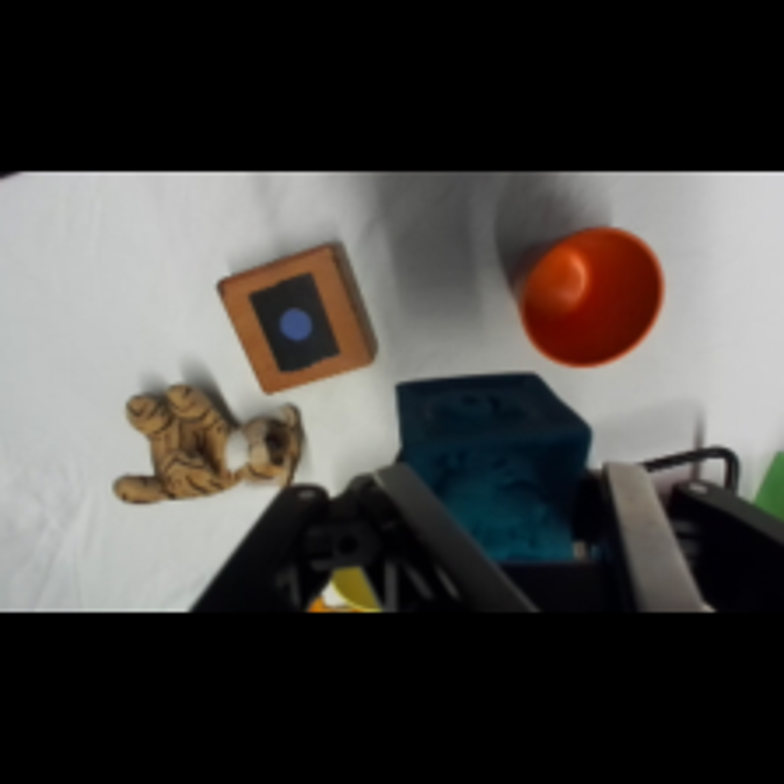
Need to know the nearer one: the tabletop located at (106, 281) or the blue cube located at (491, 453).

The blue cube.

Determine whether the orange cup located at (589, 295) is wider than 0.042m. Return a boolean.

True

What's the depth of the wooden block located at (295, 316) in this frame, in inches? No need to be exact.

~11in.

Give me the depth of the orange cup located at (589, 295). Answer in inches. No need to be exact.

~12in.

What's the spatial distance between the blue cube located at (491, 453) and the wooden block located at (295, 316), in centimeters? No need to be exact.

~21cm.

